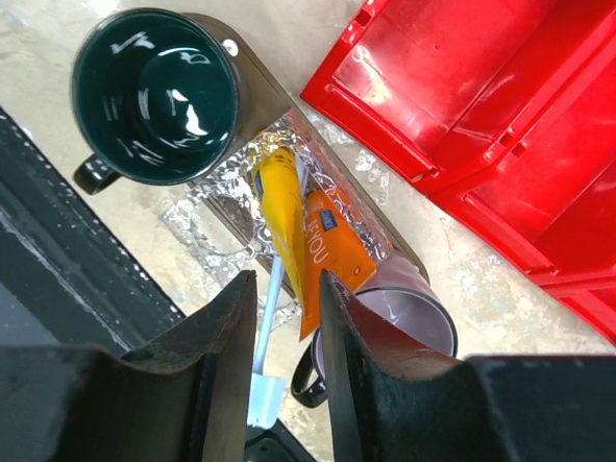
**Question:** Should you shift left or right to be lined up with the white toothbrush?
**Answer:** left

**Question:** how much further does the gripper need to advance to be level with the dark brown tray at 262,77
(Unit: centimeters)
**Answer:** 18.5 centimeters

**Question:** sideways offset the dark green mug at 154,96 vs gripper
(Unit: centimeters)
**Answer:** left by 9.3 centimeters

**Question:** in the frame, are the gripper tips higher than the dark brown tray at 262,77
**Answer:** no

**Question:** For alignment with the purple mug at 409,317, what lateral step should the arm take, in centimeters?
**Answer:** right by 9.2 centimeters

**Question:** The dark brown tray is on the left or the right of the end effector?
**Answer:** left

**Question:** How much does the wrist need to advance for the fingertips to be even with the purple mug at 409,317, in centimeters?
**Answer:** 6.7 centimeters

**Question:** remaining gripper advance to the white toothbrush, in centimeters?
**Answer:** 3.1 centimeters

